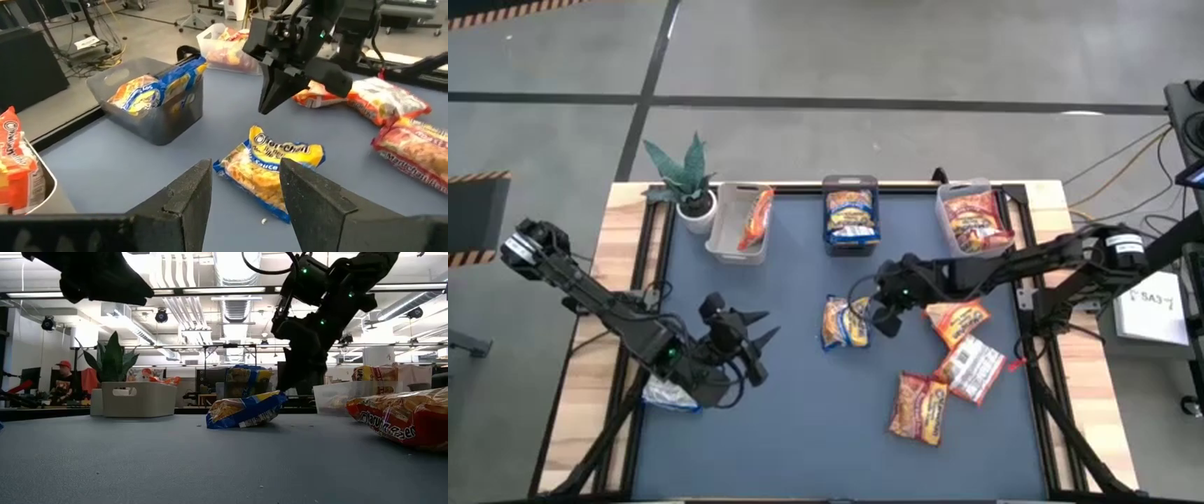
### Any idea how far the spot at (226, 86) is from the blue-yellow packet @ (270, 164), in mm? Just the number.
287

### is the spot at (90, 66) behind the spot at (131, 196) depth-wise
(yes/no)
yes

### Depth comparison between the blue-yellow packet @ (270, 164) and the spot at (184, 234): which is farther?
blue-yellow packet @ (270, 164)

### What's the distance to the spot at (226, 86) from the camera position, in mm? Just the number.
537

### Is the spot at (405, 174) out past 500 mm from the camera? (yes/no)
no

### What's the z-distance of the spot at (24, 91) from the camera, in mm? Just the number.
2016

